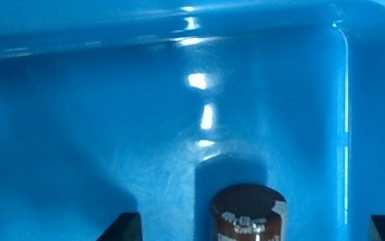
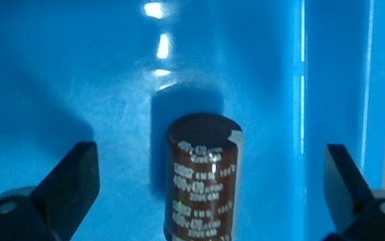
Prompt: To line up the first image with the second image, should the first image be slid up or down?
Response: up

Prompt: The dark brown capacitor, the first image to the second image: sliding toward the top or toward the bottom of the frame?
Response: toward the top

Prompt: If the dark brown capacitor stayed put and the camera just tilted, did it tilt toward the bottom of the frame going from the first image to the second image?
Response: yes

